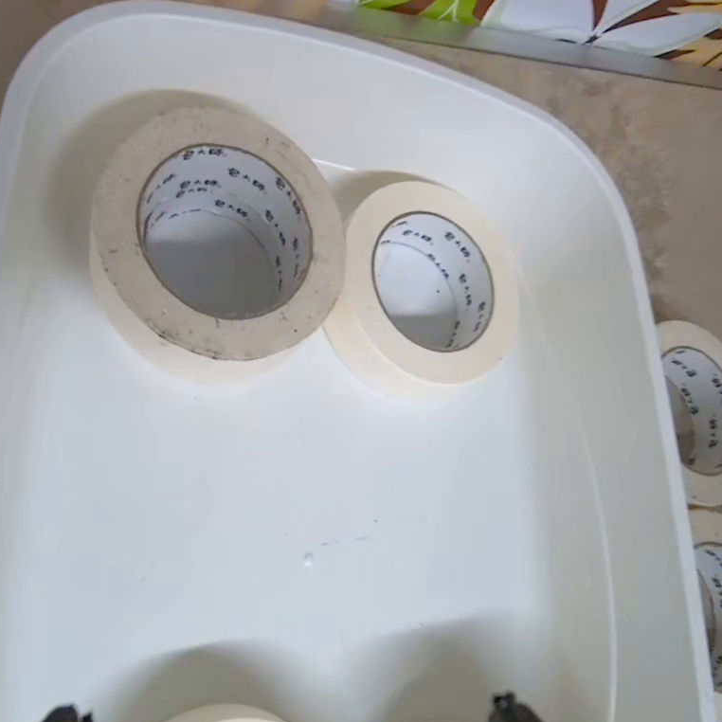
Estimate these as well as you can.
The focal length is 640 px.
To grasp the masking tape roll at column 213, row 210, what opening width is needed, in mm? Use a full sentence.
The width of the masking tape roll at column 213, row 210 is 119 mm.

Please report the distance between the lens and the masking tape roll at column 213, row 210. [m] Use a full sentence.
The masking tape roll at column 213, row 210 lies at roughly 0.361 m from the camera.

